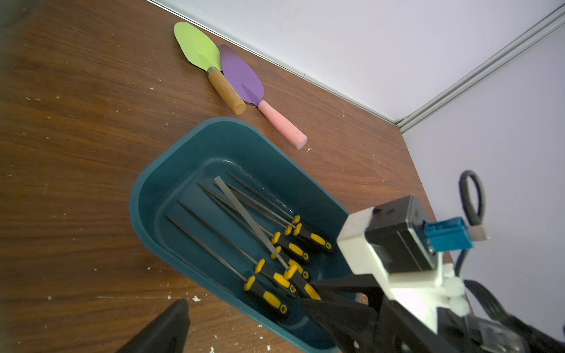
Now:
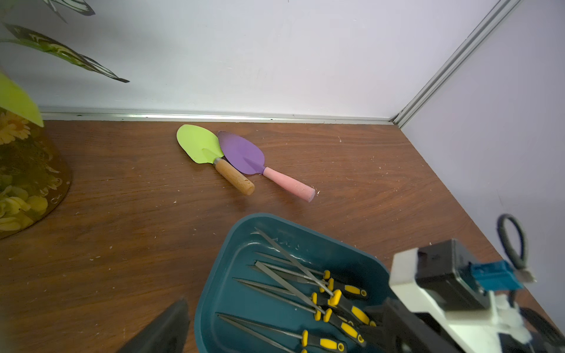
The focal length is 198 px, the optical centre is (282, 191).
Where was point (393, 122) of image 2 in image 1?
[396, 125]
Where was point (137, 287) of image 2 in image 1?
[79, 149]
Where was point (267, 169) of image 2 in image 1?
[263, 102]
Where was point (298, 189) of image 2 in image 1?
[290, 131]
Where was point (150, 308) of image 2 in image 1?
[87, 176]
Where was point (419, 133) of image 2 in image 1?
[418, 141]
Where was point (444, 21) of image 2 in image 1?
[477, 26]
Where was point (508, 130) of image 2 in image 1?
[500, 157]
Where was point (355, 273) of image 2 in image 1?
[324, 227]
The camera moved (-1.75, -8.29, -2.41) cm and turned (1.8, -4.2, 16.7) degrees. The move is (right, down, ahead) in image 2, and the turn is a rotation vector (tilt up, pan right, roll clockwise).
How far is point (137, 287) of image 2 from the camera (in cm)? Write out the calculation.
Same point in image 1: (79, 149)
Lens distortion: small, but non-square pixels can throw off triangulation
Estimated depth ≈ 23.9 cm
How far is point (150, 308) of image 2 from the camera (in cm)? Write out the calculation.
Same point in image 1: (87, 176)
Lens distortion: small, but non-square pixels can throw off triangulation
Estimated depth ≈ 23.3 cm
